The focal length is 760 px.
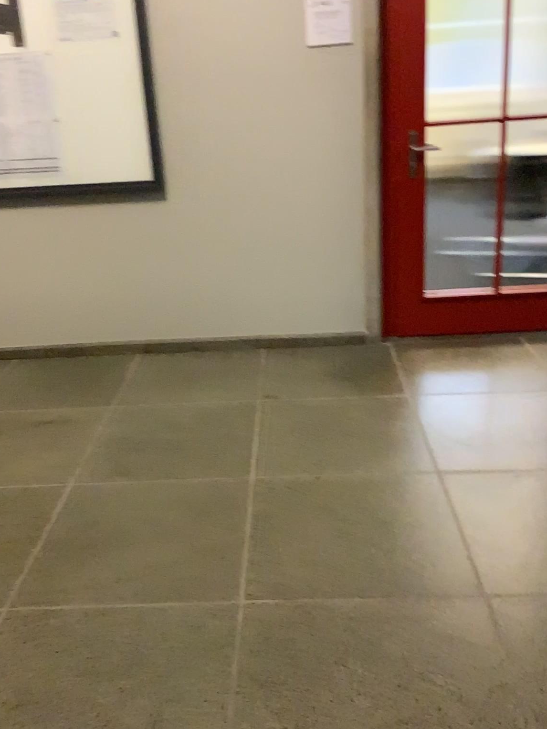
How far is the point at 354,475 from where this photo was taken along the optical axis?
276 centimetres

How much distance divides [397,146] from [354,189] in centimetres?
30

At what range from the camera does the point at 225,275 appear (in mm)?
3980

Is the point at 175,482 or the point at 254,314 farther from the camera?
the point at 254,314

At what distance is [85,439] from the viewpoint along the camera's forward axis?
3143 millimetres

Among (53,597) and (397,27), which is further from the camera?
(397,27)

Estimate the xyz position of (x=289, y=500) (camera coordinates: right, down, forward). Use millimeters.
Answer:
(56, 465, 2624)

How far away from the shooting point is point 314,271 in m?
3.98

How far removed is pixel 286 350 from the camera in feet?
13.1

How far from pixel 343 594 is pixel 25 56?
2.91 meters

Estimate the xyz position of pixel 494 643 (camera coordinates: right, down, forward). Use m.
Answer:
(0.55, 0.70, 1.94)

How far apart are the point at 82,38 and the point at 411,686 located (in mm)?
3142

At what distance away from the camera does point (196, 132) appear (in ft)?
12.2

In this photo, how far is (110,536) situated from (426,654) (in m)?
1.08

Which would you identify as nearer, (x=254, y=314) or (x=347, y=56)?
(x=347, y=56)

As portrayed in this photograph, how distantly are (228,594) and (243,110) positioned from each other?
7.92ft

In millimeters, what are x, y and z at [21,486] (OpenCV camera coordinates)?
(-932, 451, 2818)

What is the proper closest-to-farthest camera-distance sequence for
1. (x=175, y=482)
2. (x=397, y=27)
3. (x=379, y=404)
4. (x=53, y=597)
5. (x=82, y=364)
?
(x=53, y=597), (x=175, y=482), (x=379, y=404), (x=397, y=27), (x=82, y=364)

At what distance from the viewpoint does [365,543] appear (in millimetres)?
2381

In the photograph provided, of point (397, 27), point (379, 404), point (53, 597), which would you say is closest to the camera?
point (53, 597)

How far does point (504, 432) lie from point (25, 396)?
2.16 metres

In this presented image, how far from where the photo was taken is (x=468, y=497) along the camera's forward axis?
2.59 m

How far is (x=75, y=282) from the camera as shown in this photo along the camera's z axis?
13.1ft
